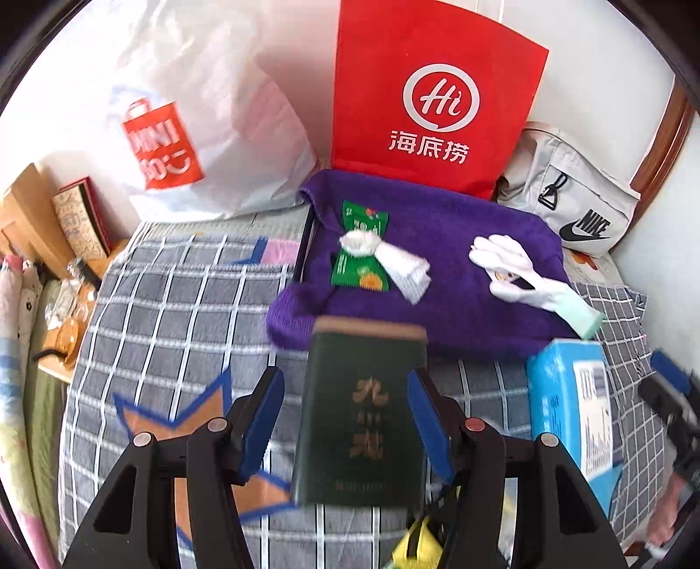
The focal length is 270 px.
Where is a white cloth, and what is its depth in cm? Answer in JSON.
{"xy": [407, 269], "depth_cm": 24.5}
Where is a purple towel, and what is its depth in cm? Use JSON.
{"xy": [436, 224], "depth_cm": 31.8}
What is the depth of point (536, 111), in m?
0.276
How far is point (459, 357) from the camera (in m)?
0.222
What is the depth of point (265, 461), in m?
0.175
